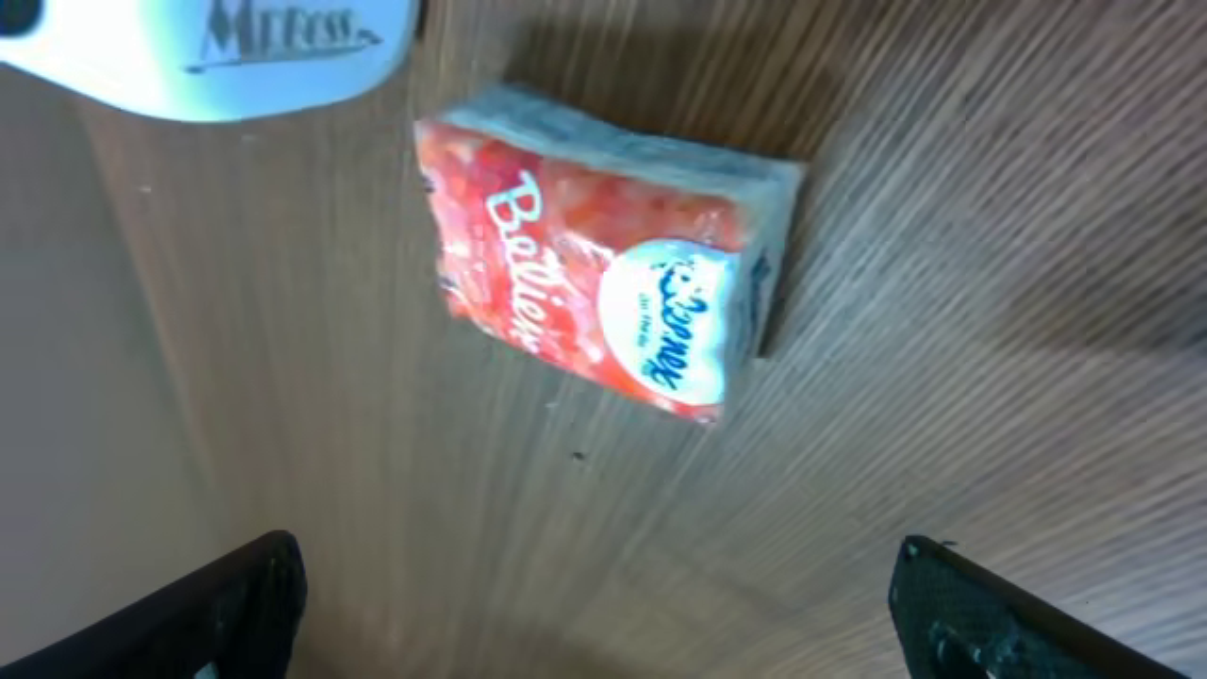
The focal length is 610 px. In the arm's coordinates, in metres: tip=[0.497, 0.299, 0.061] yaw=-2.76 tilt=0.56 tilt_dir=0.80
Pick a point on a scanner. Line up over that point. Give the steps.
Scanner: pixel (208, 46)
Spot straight below the gripper: (692, 417)
Gap right in the image ≈ -0.092 m
Gap up in the image ≈ 0.062 m
Image right, in the arm's axes = (cos(yaw), sin(yaw)) = (cos(-2.76), sin(-2.76)) = (-0.928, -0.372)
Image up, in the arm's axes = (-sin(yaw), cos(yaw)) = (0.372, -0.928)
Move = gap right × image right + gap up × image up = -0.092 × (-0.928, -0.372) + 0.062 × (0.372, -0.928) = (0.108, -0.023) m
Goal = tip + move = (0.497, 0.299) + (0.108, -0.023) = (0.605, 0.276) m
Length of the move = √(0.108² + (-0.023)²) = 0.110 m
Lined up to begin with (within 0.02 m)? 0.110 ≥ 0.02, so no
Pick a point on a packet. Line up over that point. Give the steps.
Packet: pixel (604, 255)
Spot straight below the gripper: (692, 417)
Gap right in the image ≈ -0.018 m
Gap up in the image ≈ 0.032 m
Image right, in the arm's axes = (cos(yaw), sin(yaw)) = (cos(-2.76), sin(-2.76)) = (-0.928, -0.372)
Image up, in the arm's axes = (-sin(yaw), cos(yaw)) = (0.372, -0.928)
Move = gap right × image right + gap up × image up = -0.018 × (-0.928, -0.372) + 0.032 × (0.372, -0.928) = (0.029, -0.023) m
Goal = tip + move = (0.497, 0.299) + (0.029, -0.023) = (0.526, 0.276) m
Length of the move = √(0.029² + (-0.023)²) = 0.037 m
Lined up to begin with (within 0.02 m)? 0.037 ≥ 0.02, so no
